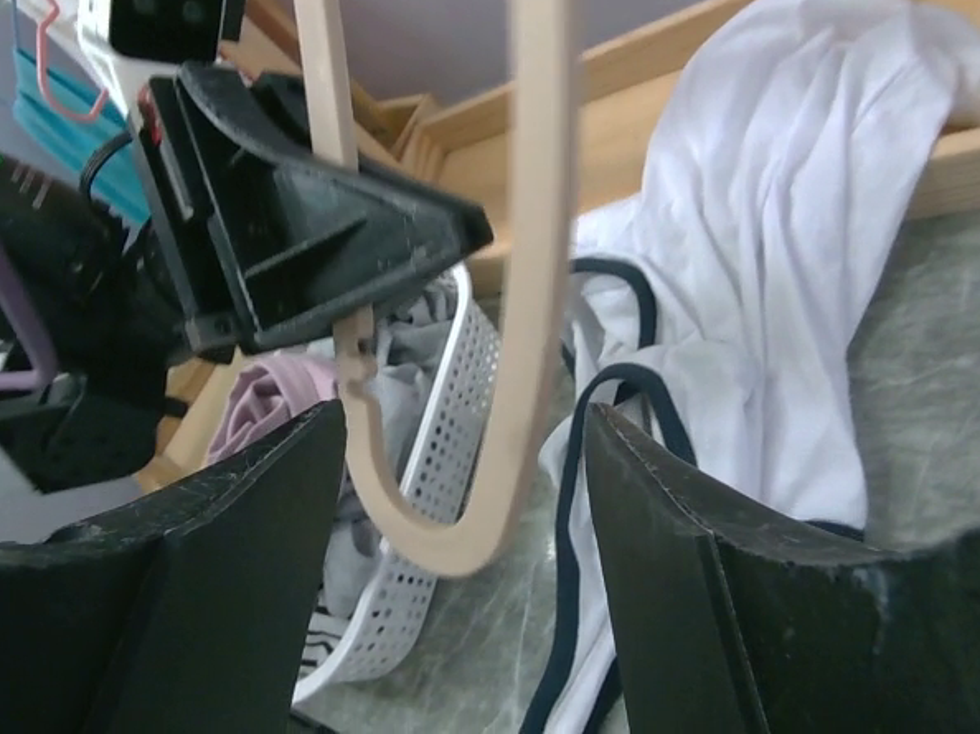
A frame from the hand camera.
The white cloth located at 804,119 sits 14.6 in from the gripper's fingertips.
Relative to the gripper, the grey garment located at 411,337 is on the left.
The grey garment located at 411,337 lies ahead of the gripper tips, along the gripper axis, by 10.5 in.
